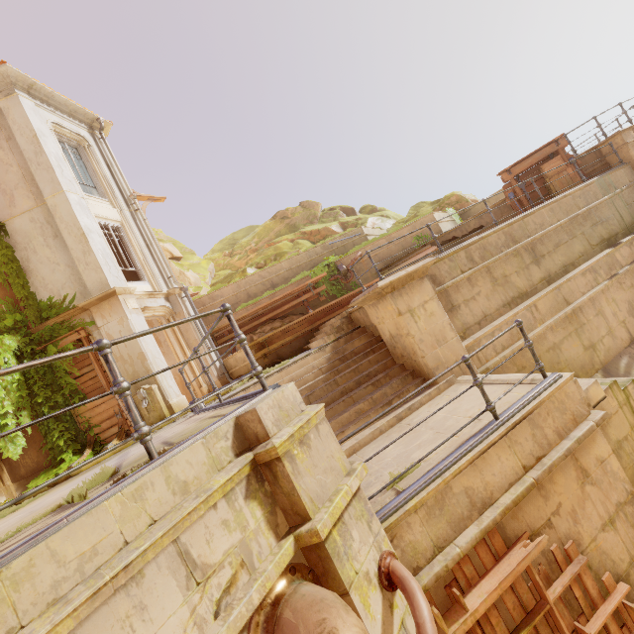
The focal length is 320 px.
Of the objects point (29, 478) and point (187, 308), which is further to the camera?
point (187, 308)

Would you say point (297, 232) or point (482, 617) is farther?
point (297, 232)

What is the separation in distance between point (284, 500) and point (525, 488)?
3234mm

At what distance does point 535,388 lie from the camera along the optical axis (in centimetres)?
452

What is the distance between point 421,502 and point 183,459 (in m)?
2.79

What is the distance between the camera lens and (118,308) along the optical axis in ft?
33.9

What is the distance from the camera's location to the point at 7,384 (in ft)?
30.7

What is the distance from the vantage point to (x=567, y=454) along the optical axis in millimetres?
4195

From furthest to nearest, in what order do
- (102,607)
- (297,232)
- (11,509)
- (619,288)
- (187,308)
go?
(297,232) > (187,308) > (619,288) > (11,509) > (102,607)

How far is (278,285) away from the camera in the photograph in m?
16.7

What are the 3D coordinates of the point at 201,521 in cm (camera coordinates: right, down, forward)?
(-77, 136, 211)

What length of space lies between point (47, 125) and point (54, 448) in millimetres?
11302

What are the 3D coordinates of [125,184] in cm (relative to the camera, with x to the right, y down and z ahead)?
(-819, -565, 1354)

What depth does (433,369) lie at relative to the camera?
260 inches

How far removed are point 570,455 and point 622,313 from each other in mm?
7400

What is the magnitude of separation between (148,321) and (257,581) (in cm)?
1327

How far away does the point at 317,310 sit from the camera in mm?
11930

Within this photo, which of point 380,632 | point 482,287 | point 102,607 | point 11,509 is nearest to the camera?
point 102,607

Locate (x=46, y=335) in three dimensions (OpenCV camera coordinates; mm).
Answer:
(-8667, 586, 10141)

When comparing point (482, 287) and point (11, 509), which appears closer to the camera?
point (11, 509)

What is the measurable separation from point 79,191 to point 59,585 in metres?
13.5

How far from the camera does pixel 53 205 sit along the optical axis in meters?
10.6

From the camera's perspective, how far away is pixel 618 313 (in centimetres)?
907
